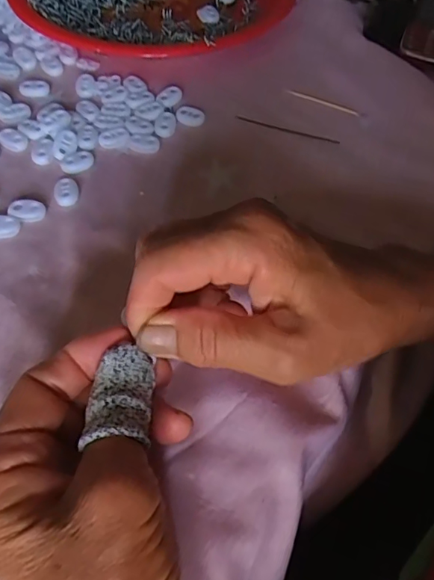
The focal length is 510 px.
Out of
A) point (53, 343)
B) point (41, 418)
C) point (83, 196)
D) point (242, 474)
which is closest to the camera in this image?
point (41, 418)

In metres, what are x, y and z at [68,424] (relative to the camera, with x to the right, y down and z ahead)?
(-0.060, 0.054, 0.208)

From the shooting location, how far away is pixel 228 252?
0.643ft

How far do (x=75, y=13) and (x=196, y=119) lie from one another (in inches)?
6.45

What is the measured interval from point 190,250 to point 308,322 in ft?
0.180

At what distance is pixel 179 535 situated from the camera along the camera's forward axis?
0.724 ft

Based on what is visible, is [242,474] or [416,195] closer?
[242,474]

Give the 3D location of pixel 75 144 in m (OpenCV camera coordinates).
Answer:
(-0.098, -0.100, 0.348)

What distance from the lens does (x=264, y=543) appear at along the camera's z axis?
0.224 metres

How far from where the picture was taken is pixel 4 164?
339 millimetres

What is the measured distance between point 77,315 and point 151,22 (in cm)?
29.7

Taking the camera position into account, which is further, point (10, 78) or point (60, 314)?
point (10, 78)

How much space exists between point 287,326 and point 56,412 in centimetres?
9.5

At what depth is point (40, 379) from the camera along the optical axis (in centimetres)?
20.2

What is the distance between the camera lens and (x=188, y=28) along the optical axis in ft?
1.445

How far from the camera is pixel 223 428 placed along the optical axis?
246 millimetres

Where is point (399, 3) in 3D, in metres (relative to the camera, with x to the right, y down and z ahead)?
(0.171, -0.268, 0.457)

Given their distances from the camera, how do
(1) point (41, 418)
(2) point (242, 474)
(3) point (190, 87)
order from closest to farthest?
(1) point (41, 418)
(2) point (242, 474)
(3) point (190, 87)

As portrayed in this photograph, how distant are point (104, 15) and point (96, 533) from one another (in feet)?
1.416

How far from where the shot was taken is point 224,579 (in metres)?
0.215

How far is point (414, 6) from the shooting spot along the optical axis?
455 millimetres

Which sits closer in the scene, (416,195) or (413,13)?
(416,195)

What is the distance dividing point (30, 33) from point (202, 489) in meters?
0.378
